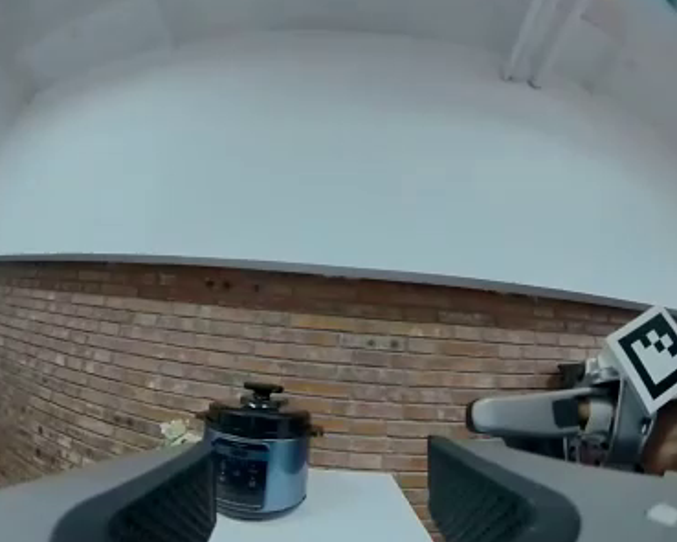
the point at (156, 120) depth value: 47.9 in
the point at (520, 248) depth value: 37.9 in
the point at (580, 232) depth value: 39.8 in
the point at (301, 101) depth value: 48.6 in
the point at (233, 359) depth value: 36.1 in
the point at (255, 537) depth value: 13.8 in
